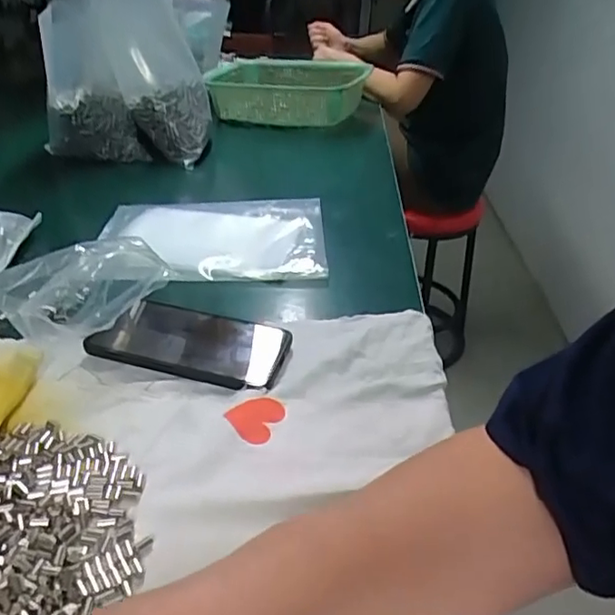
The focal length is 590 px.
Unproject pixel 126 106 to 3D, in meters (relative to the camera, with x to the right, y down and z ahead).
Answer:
(-0.266, -0.296, 0.864)

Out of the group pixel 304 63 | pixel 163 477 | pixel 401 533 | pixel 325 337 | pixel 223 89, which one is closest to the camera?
pixel 401 533

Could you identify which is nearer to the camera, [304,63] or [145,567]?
[145,567]

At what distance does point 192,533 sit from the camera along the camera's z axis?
356 millimetres

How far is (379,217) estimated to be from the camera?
2.458ft

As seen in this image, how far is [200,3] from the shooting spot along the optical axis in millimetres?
1034

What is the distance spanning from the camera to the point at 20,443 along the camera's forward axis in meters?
0.406

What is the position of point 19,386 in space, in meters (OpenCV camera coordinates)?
(-0.215, 0.059, 0.438)

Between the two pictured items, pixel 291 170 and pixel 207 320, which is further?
pixel 291 170

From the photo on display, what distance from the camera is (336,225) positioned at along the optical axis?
0.718m

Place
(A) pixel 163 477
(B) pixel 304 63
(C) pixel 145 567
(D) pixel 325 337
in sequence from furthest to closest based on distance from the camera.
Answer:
1. (B) pixel 304 63
2. (D) pixel 325 337
3. (A) pixel 163 477
4. (C) pixel 145 567

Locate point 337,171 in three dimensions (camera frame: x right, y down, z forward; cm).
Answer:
(5.6, -24.8, 107.3)

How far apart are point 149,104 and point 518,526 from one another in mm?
772

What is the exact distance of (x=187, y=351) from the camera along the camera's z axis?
1.583 ft

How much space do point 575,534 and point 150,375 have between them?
32.3 centimetres

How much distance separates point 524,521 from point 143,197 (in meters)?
0.760

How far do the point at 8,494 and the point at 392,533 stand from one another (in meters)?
0.247

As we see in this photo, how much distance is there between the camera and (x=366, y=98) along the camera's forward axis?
1166 mm

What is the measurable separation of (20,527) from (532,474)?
292mm

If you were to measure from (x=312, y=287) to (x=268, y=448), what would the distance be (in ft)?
0.745

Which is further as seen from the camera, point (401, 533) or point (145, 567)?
point (145, 567)

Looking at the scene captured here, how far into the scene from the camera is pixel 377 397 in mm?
455

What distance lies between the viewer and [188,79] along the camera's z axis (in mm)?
857
